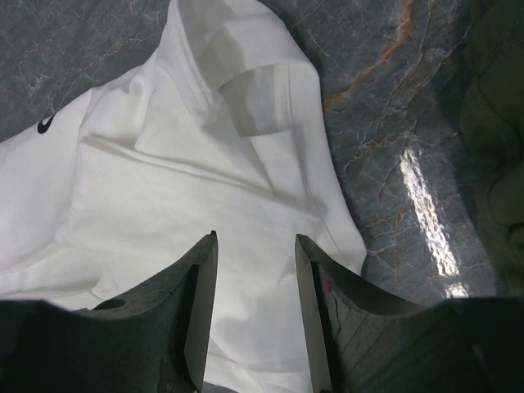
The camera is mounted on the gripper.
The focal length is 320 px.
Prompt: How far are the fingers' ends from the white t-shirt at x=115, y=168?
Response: 14.7 cm

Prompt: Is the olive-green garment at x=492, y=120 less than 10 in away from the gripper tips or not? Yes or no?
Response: yes

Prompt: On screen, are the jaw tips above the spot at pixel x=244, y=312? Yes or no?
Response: yes

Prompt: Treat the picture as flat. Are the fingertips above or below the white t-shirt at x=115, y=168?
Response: below

